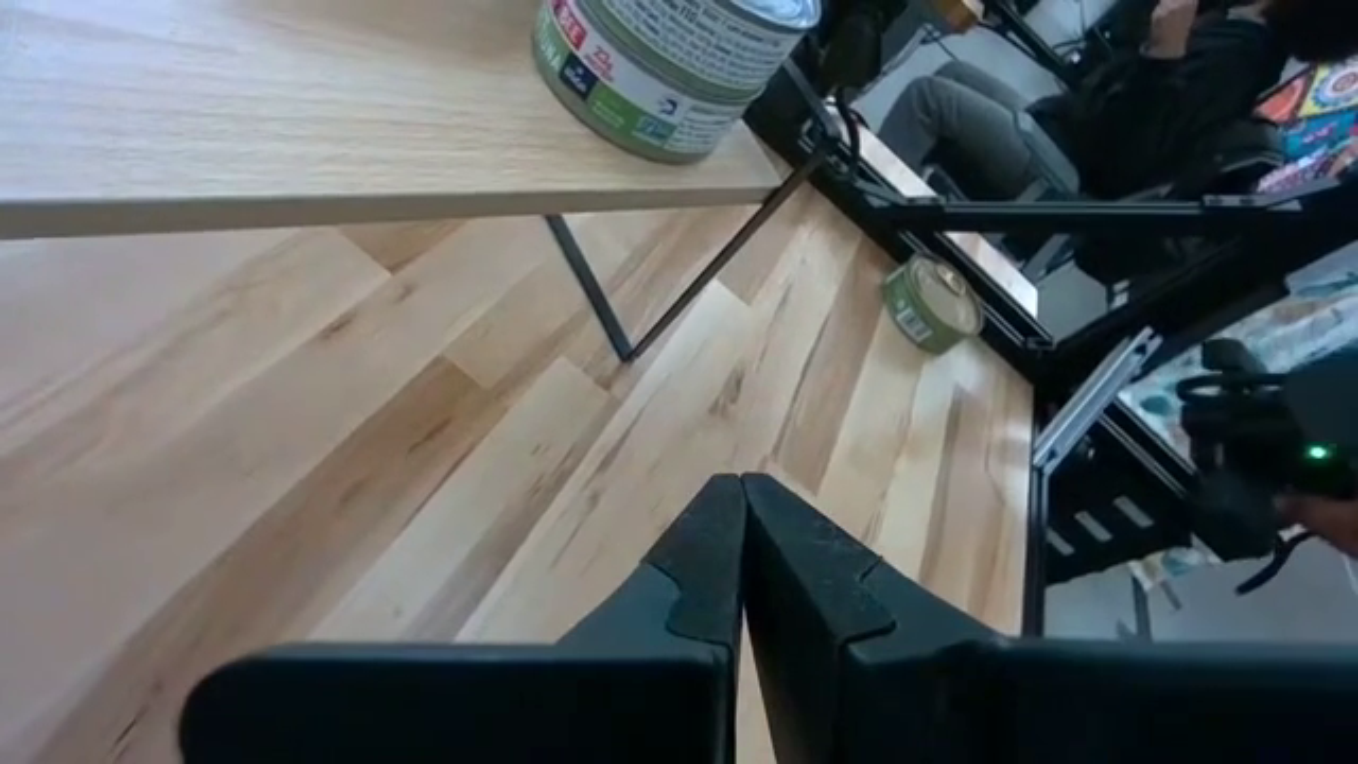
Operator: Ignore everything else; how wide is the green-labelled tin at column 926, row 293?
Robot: 3.1 inches.
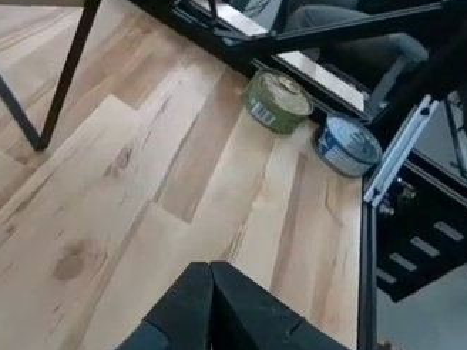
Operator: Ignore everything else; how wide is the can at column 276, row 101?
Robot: 3.1 inches.
